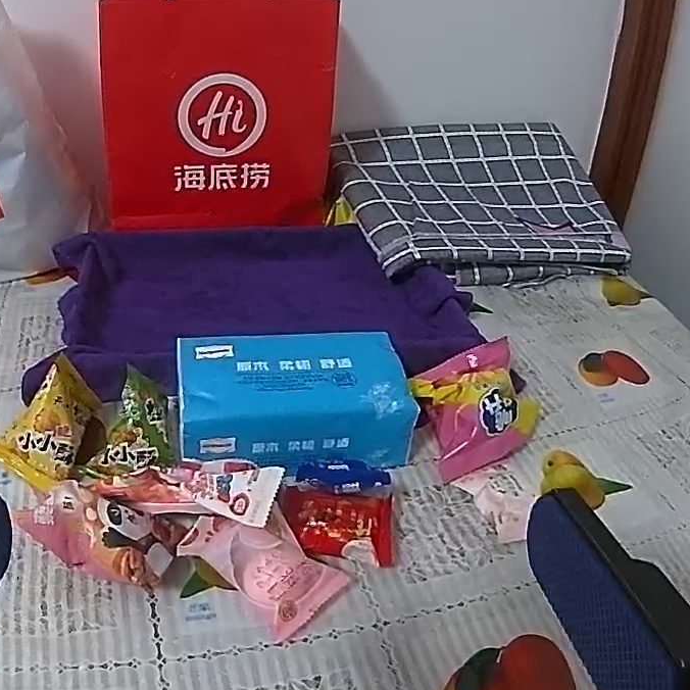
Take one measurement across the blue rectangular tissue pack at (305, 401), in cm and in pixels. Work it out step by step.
Real size ≈ 14.9 cm
Endpoints: (180, 405), (412, 398)
Size in pixels = sqrt((412 - 180)^2 + (405 - 398)^2) = 232 px
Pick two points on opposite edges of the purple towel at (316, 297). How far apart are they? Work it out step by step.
Real size ≈ 34.5 cm
Endpoints: (64, 319), (454, 286)
Size in pixels = sqrt((454 - 64)^2 + (319 - 286)^2) = 391 px
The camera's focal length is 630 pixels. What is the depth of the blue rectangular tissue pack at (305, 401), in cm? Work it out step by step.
Depth = focal length * real size / size in pixels = 630 * 14.9 / 232 = 40.5 cm
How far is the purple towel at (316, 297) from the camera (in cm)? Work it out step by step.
Depth = focal length * real size / size in pixels = 630 * 34.5 / 391 = 55.6 cm
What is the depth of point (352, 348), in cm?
43.6
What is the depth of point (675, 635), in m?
0.061
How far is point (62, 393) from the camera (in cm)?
39.7
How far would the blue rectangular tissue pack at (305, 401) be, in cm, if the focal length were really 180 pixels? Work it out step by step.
Depth = focal length * real size / size in pixels = 180 * 14.9 / 232 = 11.6 cm
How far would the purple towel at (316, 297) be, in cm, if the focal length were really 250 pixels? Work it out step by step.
Depth = focal length * real size / size in pixels = 250 * 34.5 / 391 = 22.1 cm
